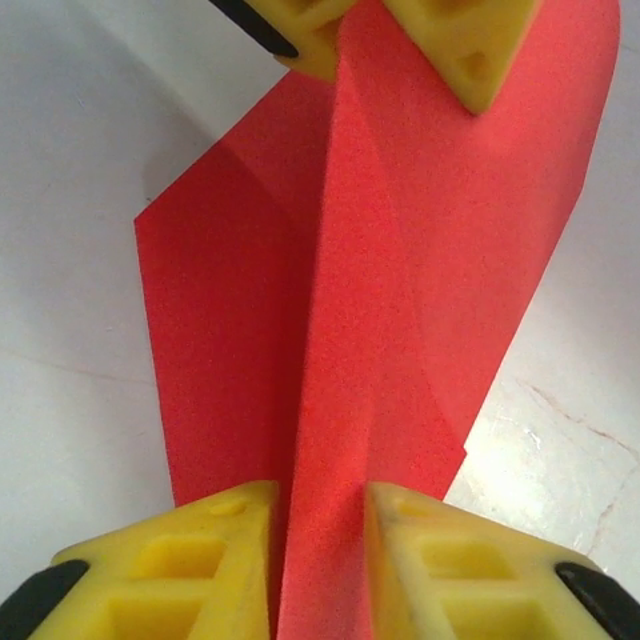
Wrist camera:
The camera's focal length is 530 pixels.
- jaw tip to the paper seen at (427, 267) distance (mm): 53
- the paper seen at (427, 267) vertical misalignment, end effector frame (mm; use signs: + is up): 32
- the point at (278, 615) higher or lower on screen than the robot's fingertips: lower
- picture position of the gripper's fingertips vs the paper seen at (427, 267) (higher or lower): lower
